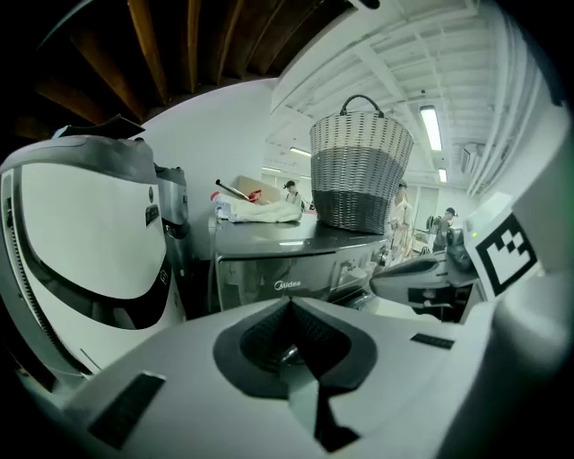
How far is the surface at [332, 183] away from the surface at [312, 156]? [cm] Roughly 16.7 centimetres in a straight line.
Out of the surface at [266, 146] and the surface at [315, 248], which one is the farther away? The surface at [266, 146], it's more distant.
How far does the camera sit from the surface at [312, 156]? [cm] About 52.4 centimetres.
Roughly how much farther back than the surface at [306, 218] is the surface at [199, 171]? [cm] About 56.2 centimetres further away.
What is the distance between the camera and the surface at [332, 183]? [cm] Around 45.7 centimetres.
